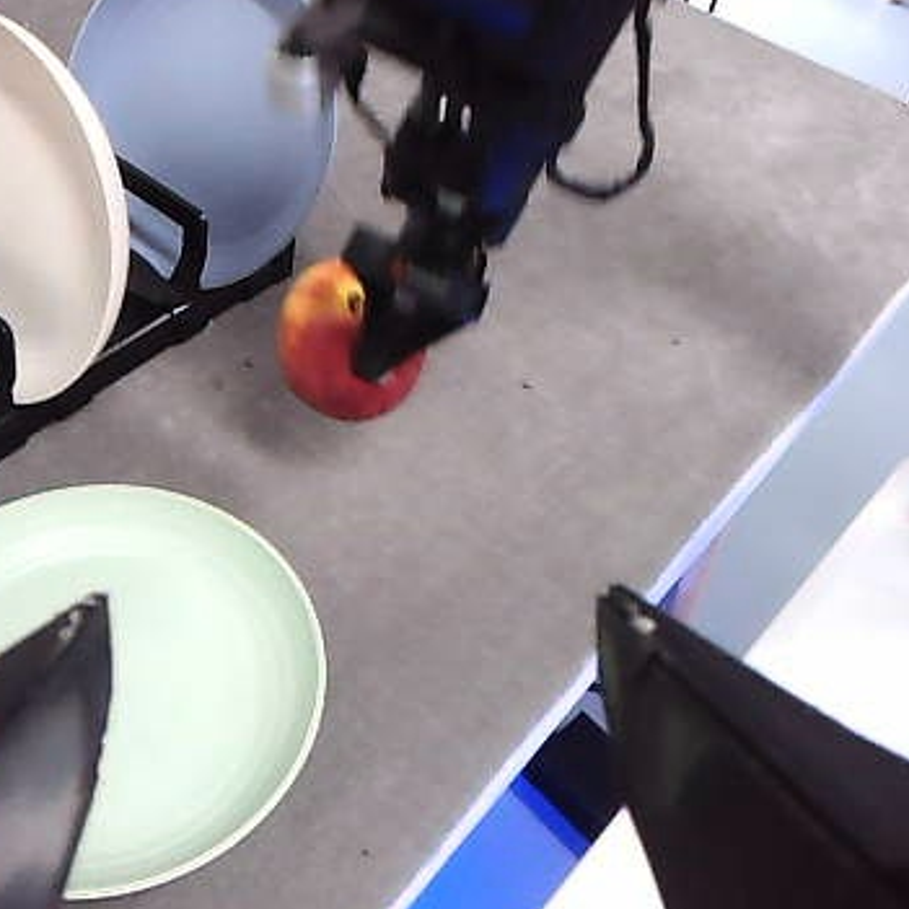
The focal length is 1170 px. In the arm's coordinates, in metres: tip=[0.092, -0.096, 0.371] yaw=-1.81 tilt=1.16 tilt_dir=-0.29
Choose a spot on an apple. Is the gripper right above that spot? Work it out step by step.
Apple: pixel (322, 312)
Going straight down, the gripper lands: below the image
Error right in the image: about 0.010 m
Error up in the image: about 0.360 m
Image right, in the arm's axes = (cos(yaw), sin(yaw)) = (cos(-1.81), sin(-1.81)) = (-0.237, -0.972)
Image up, in the arm's axes = (-sin(yaw), cos(yaw)) = (0.972, -0.237)
Move = error right * image right + error up * image up = 0.010 * (-0.237, -0.972) + 0.360 * (0.972, -0.237) = (0.348, -0.095) m
New position = tip + move = (0.092, -0.096) + (0.348, -0.095) = (0.440, -0.191) m
Length of the move = sqrt(0.348^2 + (-0.095)^2) = 0.361 m
Lined up (within 0.02 m)? 0.361 >= 0.02, so no
